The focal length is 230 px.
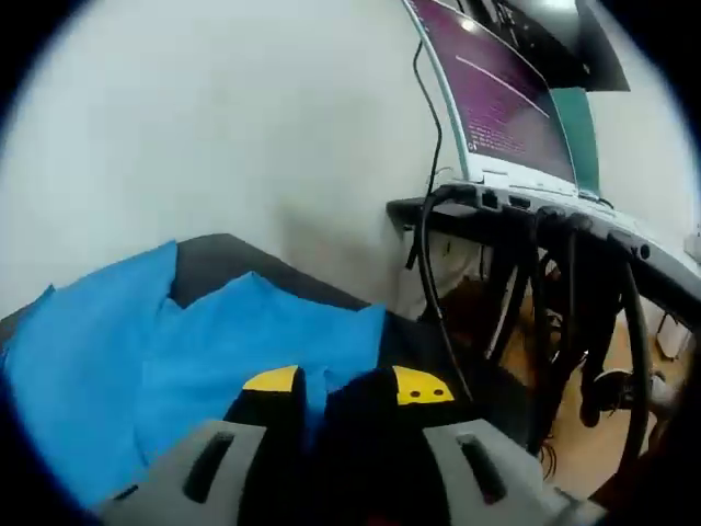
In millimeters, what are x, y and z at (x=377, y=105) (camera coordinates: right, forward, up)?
(117, 793, 644)

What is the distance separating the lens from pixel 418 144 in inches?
39.58

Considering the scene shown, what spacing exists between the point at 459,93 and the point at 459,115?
0.024 metres

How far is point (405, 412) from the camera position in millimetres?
69

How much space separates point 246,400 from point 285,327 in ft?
0.294

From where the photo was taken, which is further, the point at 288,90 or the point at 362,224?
the point at 362,224

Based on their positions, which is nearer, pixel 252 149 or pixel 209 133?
pixel 209 133

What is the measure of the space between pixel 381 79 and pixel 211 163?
30.26 inches

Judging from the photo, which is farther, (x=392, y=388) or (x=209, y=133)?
(x=209, y=133)

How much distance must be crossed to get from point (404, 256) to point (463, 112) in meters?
1.074

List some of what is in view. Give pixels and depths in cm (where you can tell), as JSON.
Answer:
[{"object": "cloth", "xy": [219, 351], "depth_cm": 13.3}, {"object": "dark shelf", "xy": [471, 225]}]

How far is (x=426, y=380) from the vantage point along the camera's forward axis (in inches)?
3.48

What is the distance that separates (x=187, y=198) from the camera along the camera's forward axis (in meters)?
0.494

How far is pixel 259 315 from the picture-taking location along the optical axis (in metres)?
0.167

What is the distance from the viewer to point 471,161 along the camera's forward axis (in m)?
0.135

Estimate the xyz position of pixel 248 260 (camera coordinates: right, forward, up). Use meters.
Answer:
(-0.153, 0.330, 0.003)

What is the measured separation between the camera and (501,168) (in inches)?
5.71

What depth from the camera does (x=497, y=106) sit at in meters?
0.144
